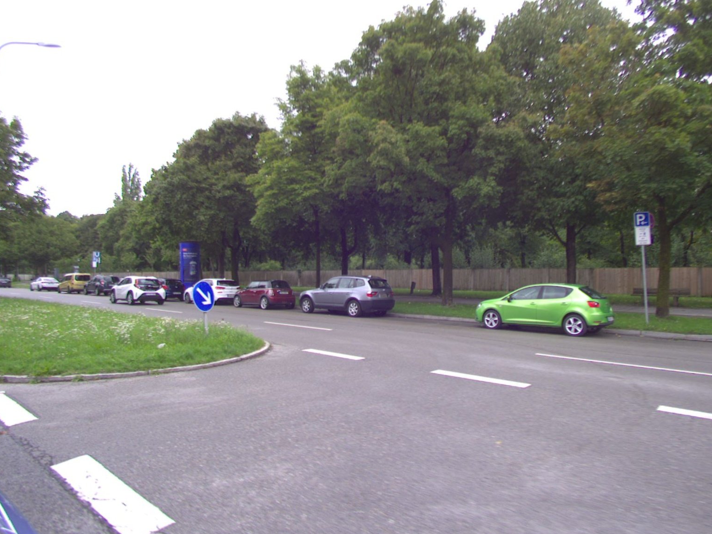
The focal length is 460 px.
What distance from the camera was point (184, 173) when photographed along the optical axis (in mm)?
27103

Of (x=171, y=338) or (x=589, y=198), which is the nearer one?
(x=171, y=338)

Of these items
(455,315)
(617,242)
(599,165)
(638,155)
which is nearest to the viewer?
(638,155)

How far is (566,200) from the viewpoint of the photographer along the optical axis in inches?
735

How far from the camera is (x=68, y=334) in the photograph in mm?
9024

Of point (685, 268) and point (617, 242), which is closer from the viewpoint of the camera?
point (685, 268)

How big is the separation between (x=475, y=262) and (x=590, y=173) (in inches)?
825

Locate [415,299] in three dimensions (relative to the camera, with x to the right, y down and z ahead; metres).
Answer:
(3.48, 1.82, 26.75)

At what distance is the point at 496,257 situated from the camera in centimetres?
3759

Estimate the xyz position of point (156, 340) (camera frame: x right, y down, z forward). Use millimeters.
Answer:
(-3568, 1290, 8358)

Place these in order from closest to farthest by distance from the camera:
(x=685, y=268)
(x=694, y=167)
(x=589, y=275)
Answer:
(x=694, y=167)
(x=685, y=268)
(x=589, y=275)

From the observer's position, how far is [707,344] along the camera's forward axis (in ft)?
37.3

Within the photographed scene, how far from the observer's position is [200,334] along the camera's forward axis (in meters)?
8.71

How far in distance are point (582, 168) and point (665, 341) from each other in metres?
8.54

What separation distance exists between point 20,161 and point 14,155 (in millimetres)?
773

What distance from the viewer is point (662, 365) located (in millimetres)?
8020

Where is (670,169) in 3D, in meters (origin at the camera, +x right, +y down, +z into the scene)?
(9.04, -2.73, 13.20)

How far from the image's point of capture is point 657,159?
12483 millimetres

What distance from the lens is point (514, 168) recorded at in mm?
18396

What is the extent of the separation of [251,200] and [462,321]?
16.2m

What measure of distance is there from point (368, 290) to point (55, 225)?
81.6 m

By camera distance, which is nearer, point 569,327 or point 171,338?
point 171,338

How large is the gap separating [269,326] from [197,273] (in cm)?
2279
